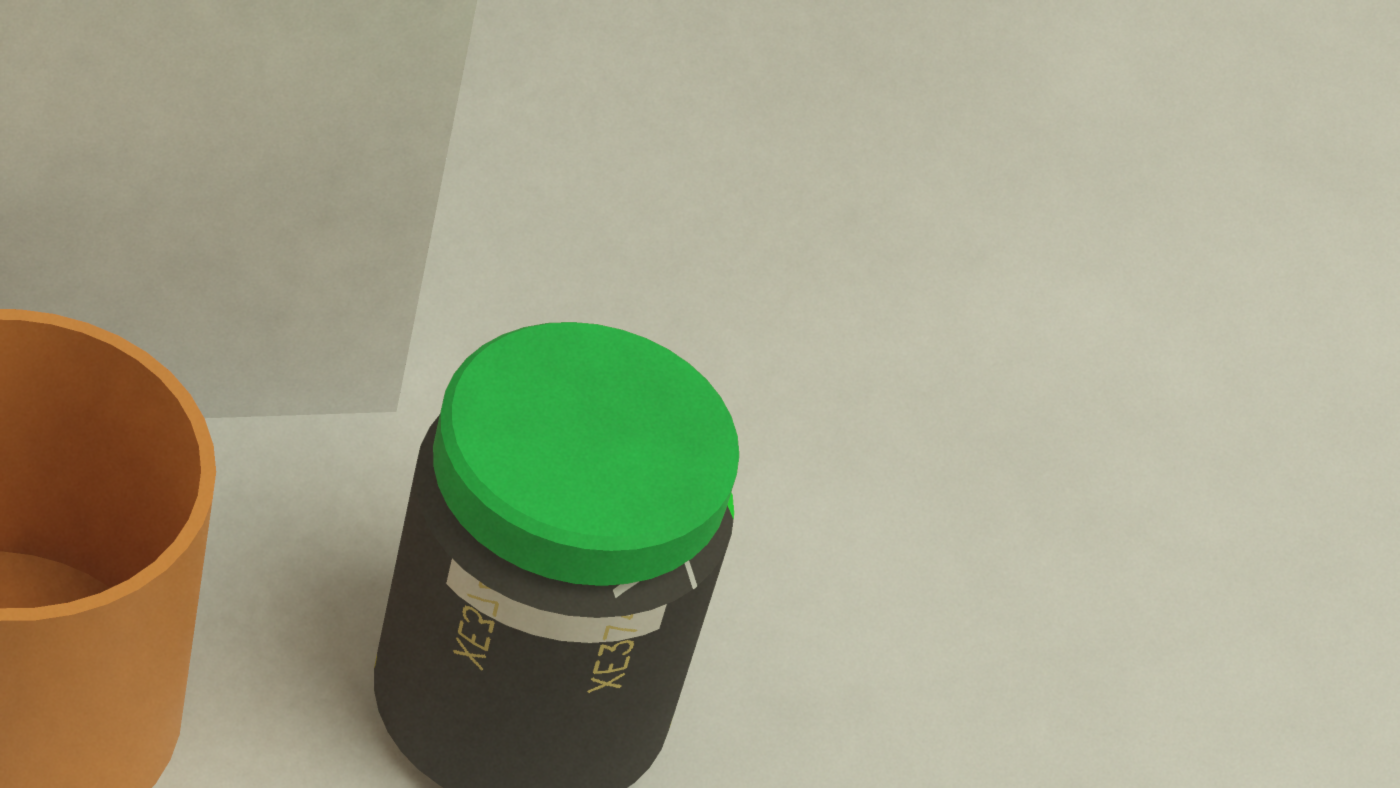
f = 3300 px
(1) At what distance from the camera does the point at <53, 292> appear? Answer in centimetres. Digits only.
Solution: 73.2
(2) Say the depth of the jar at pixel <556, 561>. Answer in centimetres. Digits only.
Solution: 65.2
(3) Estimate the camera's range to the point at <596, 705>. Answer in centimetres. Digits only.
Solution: 68.4
